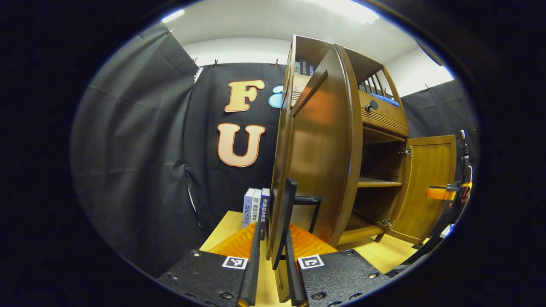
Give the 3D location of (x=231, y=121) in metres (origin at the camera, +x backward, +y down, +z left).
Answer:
(-0.416, -0.123, 0.130)

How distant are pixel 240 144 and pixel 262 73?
315 mm

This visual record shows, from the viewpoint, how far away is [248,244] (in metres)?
0.084

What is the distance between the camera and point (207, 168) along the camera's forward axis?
0.413 metres

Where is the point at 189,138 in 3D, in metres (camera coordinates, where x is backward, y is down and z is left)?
(-0.408, -0.063, 0.284)

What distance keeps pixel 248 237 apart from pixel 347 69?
188 millimetres

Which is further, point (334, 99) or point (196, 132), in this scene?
point (196, 132)

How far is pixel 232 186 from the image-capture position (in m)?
0.418

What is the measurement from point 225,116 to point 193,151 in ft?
0.567

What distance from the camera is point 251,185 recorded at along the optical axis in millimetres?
421

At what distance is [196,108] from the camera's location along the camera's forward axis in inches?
16.00

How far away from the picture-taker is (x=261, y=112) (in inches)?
16.56

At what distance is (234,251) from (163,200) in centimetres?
41.8

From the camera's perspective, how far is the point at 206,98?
0.409 meters

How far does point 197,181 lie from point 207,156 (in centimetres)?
10.9

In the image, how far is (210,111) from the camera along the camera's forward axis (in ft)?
1.349

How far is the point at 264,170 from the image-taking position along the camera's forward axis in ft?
1.384

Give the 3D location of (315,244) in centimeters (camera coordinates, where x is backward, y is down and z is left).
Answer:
(-8.0, 7.8, -3.3)

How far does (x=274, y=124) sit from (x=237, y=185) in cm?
25.1

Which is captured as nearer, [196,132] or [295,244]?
[295,244]

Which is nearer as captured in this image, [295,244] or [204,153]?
[295,244]
